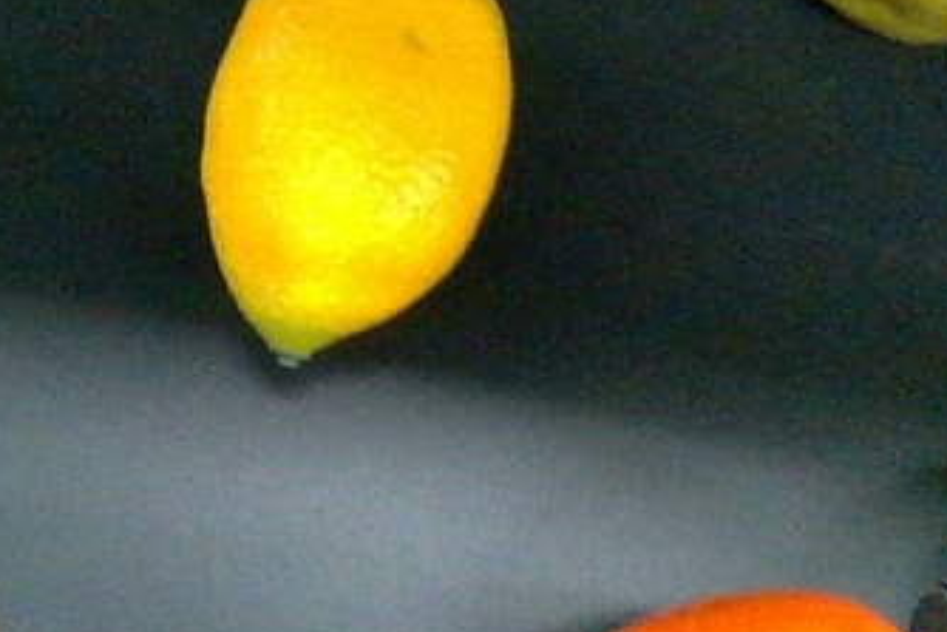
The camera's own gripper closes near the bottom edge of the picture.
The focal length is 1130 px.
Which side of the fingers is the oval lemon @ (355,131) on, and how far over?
The side-to-side move that centers the gripper on the oval lemon @ (355,131) is 0.8 centimeters left.
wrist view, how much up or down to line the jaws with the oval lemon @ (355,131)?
On the wrist cam picture, the oval lemon @ (355,131) is away from where the fingers aim, vertically, by 0.4 centimeters up.
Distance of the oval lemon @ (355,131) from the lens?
The oval lemon @ (355,131) has a depth from the camera of 20.5 centimeters.
